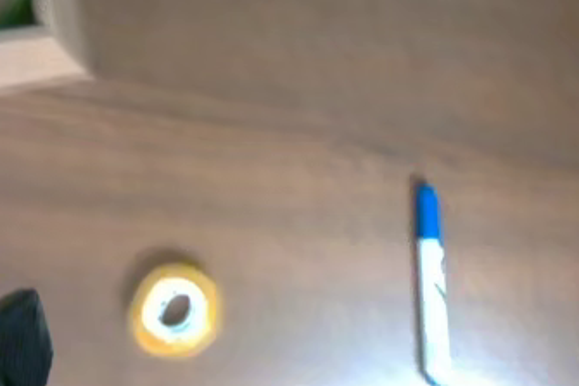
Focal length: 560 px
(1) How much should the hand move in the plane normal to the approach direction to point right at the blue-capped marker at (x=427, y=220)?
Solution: Right: 76 millimeters, down: 172 millimeters.
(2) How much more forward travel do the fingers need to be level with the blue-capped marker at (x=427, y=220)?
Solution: ~271 millimeters.
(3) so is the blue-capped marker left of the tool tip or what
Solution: No.
